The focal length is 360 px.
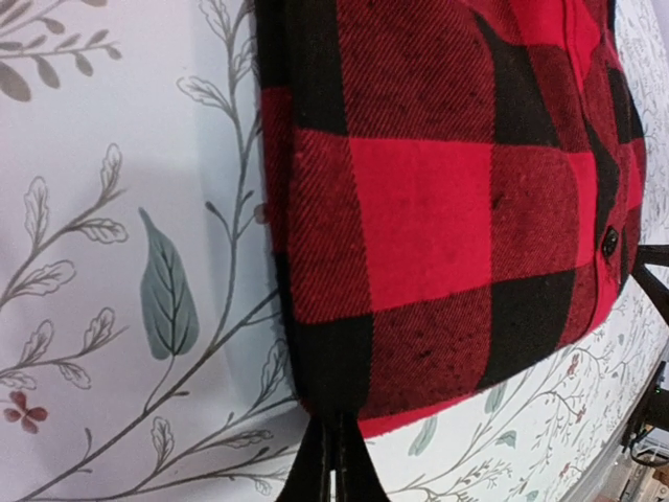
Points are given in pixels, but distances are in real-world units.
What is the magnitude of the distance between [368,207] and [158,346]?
0.059m

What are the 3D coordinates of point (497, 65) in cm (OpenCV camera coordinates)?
(4.6, -5.0, 8.3)

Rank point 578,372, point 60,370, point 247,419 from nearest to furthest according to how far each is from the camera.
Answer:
point 60,370
point 247,419
point 578,372

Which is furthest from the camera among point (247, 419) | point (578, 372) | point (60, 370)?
point (578, 372)

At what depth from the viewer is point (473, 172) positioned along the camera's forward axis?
84 mm

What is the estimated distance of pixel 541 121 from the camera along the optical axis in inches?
3.61

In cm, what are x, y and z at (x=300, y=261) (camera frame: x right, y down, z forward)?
(-0.7, 0.3, 7.6)

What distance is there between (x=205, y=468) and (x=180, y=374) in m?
0.031

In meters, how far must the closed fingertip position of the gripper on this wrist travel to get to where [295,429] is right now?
0.011

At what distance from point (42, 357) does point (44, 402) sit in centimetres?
1.2

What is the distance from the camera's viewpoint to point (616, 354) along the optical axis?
0.235m

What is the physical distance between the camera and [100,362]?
69mm

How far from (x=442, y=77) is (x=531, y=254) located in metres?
0.056

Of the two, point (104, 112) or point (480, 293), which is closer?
point (104, 112)

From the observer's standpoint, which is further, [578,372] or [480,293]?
[578,372]

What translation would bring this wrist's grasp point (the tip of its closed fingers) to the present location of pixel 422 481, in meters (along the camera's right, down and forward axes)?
(0.038, 0.048, 0.031)

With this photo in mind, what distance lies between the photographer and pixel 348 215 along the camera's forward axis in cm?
7.6

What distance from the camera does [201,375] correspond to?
0.081 m

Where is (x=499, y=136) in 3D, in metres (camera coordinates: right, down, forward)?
(0.045, -0.029, 0.085)

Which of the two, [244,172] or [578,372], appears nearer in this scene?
[244,172]

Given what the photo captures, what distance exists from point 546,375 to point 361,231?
0.527 ft

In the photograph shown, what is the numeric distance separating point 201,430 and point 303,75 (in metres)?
0.090

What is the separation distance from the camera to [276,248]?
0.287 ft

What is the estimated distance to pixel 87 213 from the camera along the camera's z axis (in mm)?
66

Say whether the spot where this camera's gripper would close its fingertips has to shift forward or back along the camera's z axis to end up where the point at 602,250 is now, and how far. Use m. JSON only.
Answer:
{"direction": "forward", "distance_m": 0.018}

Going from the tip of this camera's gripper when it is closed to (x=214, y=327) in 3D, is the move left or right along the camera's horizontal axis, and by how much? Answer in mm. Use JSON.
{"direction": "left", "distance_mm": 29}

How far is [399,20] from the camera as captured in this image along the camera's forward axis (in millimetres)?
72
